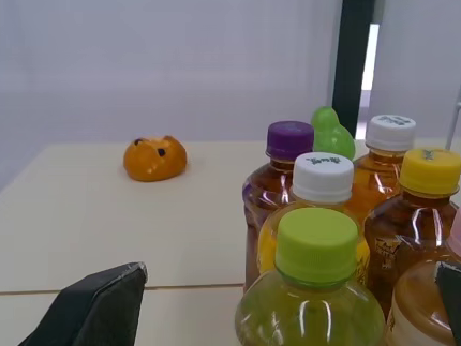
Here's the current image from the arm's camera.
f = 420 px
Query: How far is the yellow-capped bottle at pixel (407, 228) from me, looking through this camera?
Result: 22.2 cm
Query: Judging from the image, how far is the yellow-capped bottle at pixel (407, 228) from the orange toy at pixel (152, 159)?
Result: 39.8 cm
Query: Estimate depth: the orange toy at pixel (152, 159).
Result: 54.5 cm
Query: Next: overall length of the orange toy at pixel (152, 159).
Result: 8.1 cm
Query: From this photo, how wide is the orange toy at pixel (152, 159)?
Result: 5.6 cm
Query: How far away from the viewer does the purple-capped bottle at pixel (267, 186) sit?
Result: 26.8 cm
